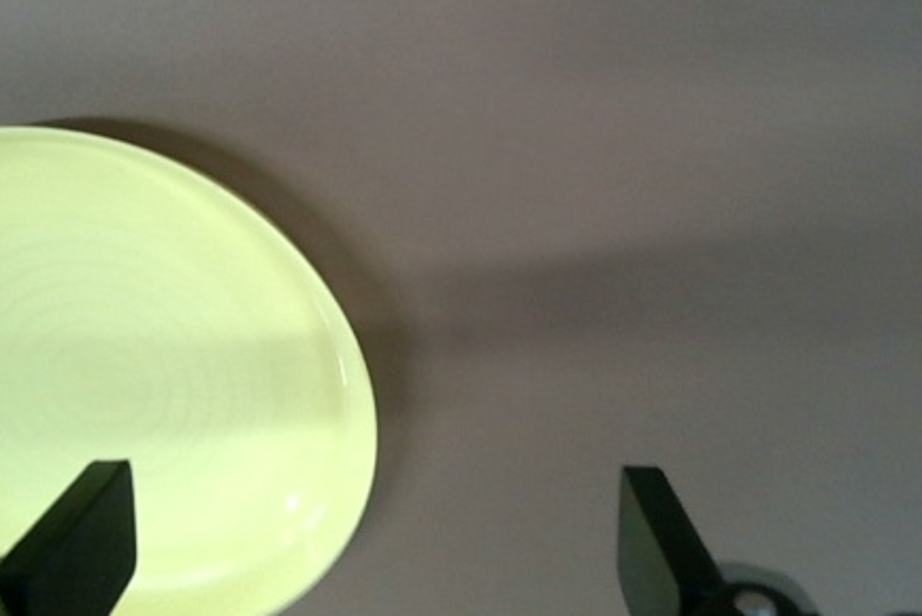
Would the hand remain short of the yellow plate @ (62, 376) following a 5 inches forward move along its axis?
No
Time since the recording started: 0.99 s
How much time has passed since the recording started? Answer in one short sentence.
0.99 seconds have passed since the recording started.
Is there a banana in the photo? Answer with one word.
No
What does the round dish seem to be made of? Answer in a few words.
Glazed ceramic or smooth plastic
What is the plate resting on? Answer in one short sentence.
The plate is resting on a plain grey-brown surface.
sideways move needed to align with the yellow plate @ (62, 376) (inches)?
left by 4.3
